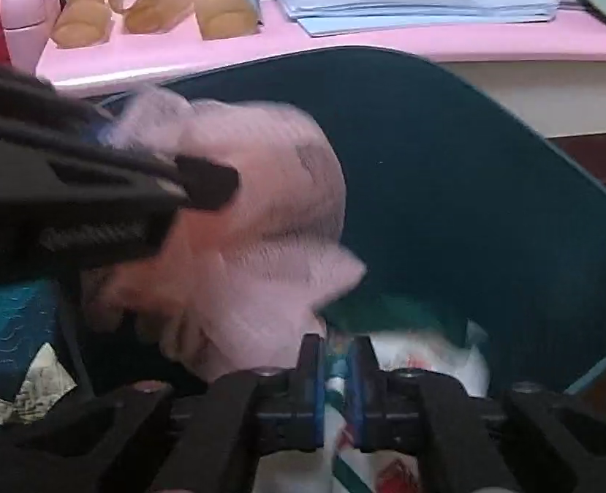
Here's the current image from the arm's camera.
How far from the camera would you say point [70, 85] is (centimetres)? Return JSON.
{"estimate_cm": 27.9}
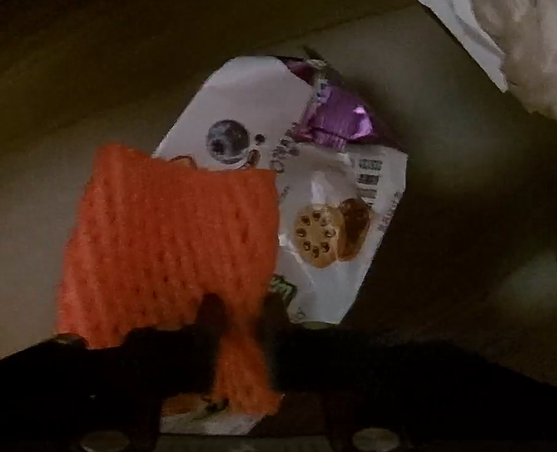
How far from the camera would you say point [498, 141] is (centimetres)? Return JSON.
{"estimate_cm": 20.5}
